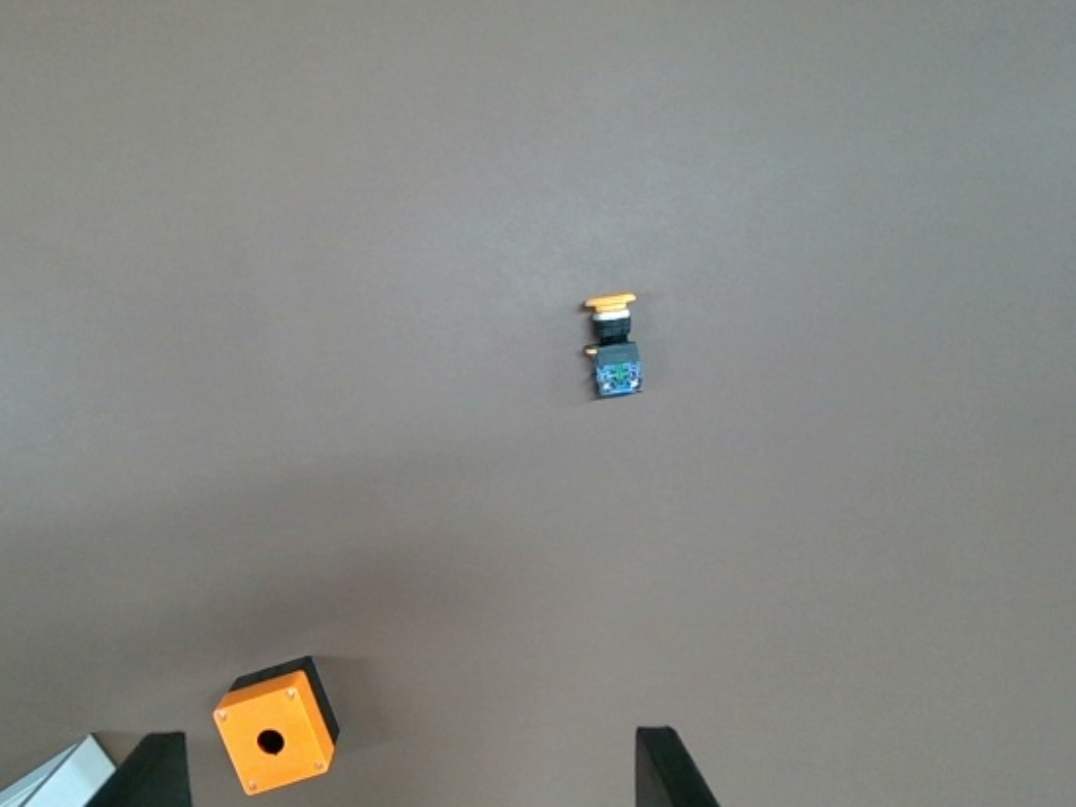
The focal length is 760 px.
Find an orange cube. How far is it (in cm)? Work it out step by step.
Pixel: (275, 725)
Edge pixels: (258, 675), (294, 781)
Size in the image = √((294 - 258)² + (781 - 675)²) = 112 px
Physical size ≈ 8.9 cm
Depth = focal length · physical size / size in the image = 760 · 8.9 / 112 = 60.4 cm
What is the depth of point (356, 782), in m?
0.671
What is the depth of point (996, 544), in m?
0.633
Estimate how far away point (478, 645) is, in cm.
65.1
